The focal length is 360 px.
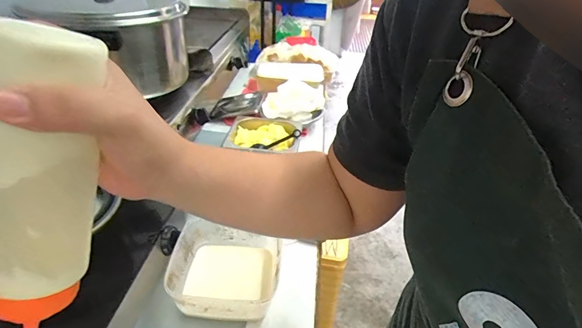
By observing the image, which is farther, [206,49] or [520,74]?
[206,49]

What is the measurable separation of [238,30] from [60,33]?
1.088 metres

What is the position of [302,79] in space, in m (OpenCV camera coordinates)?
(0.036, -0.264, 1.112)

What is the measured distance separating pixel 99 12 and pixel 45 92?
1.670ft

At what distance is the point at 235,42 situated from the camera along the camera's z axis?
117.1 centimetres

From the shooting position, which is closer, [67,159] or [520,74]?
[520,74]

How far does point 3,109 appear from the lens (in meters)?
0.161

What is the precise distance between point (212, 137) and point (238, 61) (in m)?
0.350

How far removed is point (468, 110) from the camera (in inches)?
7.66

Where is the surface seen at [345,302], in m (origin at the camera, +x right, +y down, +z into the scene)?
(0.204, 0.514, 1.321)

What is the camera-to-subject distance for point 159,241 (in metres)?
0.546

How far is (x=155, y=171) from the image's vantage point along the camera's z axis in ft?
0.738

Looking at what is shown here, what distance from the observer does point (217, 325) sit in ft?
1.663

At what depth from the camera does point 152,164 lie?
0.220 meters

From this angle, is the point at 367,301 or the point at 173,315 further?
the point at 367,301

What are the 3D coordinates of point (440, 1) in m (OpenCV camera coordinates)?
(0.088, -0.095, 0.209)

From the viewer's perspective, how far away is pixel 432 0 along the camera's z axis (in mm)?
214

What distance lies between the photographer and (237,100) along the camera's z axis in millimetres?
1070

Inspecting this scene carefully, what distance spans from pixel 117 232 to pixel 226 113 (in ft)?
1.828

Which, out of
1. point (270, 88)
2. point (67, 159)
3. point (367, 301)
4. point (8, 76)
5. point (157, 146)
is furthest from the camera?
point (367, 301)

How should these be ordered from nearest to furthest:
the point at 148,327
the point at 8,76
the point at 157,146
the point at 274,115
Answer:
the point at 8,76 → the point at 157,146 → the point at 148,327 → the point at 274,115

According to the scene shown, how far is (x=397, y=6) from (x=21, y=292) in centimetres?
29.0

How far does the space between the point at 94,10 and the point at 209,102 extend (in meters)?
0.481
